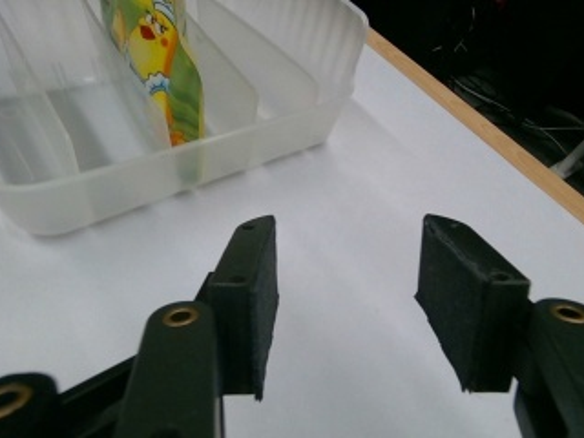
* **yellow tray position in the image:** Not visible
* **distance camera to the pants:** No pants in view
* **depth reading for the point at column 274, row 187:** 27.5cm
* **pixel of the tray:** column 156, row 159
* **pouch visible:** Y
